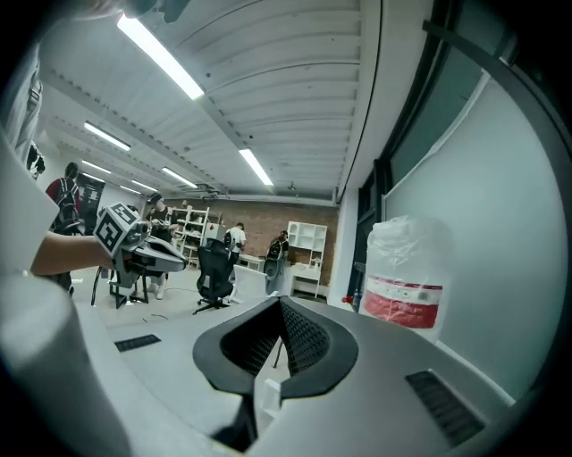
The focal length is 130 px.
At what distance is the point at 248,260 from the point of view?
3593 mm

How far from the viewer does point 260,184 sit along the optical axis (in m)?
3.81

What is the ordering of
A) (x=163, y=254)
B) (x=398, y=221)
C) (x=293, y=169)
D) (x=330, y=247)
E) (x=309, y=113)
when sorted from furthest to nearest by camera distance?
(x=330, y=247), (x=293, y=169), (x=309, y=113), (x=398, y=221), (x=163, y=254)

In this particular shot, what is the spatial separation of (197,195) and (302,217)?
4.11m

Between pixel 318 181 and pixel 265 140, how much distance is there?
165.4 cm

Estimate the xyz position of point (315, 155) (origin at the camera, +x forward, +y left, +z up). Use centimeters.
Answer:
(228.6, -54.2, 132.6)

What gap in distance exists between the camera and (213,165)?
307.2cm

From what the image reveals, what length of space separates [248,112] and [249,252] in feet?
11.53

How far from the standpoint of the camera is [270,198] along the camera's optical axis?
3.91m

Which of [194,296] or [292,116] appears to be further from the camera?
[194,296]

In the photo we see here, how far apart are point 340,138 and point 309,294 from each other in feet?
11.42

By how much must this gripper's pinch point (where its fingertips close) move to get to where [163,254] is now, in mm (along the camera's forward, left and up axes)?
(111, 241, -2)

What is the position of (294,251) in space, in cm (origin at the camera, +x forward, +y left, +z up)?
(363.1, -24.3, -63.6)

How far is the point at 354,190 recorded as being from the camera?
2.60m

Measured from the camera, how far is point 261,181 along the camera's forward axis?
3.63m

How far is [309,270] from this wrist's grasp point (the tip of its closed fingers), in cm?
328.5

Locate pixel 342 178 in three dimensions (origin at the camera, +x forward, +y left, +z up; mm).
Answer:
(2678, -1222, 1047)

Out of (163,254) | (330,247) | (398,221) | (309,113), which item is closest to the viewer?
(163,254)

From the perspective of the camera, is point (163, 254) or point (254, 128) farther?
point (254, 128)

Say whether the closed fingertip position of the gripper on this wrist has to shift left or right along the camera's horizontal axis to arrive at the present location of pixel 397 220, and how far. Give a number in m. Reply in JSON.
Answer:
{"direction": "right", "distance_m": 0.286}

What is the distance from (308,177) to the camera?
3.09 metres

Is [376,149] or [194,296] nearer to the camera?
[376,149]

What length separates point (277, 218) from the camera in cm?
403.3

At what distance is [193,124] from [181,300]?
9.811 ft

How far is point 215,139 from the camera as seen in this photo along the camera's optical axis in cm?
210.3

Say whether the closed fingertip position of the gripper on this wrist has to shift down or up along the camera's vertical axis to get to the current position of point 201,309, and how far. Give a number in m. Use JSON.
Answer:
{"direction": "down", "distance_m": 1.100}

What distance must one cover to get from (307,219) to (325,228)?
2.128 ft
